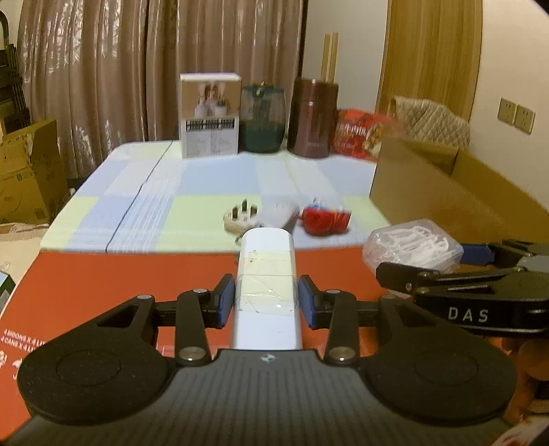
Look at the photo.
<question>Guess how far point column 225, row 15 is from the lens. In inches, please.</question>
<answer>Approx. 42.0 inches</answer>
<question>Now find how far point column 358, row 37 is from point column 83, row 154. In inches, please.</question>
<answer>Approx. 64.8 inches</answer>
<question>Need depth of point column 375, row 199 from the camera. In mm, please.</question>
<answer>Approx. 437 millimeters</answer>
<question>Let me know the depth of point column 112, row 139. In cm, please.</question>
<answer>Approx. 131.5 centimeters</answer>
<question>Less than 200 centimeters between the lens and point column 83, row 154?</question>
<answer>Yep</answer>
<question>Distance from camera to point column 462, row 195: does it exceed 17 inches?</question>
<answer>Nope</answer>
